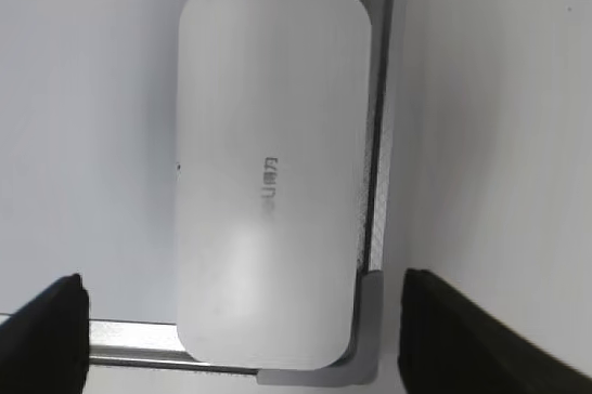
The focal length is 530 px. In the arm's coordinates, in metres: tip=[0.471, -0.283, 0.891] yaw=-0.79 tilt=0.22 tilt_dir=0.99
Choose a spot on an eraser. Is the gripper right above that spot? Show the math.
Eraser: pixel (271, 173)
Going straight down, the gripper lands at: (247, 231)
Error right in the picture ≈ 0.008 m
Error up in the picture ≈ 0.020 m
Picture right, in the arm's axes = (cos(yaw), sin(yaw)) = (cos(-0.79), sin(-0.79)) = (0.704, -0.710)
Picture up, in the arm's axes = (-sin(yaw), cos(yaw)) = (0.710, 0.704)
Move = error right × picture right + error up × picture up = 0.008 × (0.704, -0.710) + 0.020 × (0.710, 0.704) = (0.020, 0.008) m
New position = tip + move = (0.471, -0.283) + (0.020, 0.008) = (0.491, -0.275) m
Length of the move = √(0.020² + 0.008²) = 0.022 m
Lined up (within 0.02 m)? 0.022 ≥ 0.02, so no
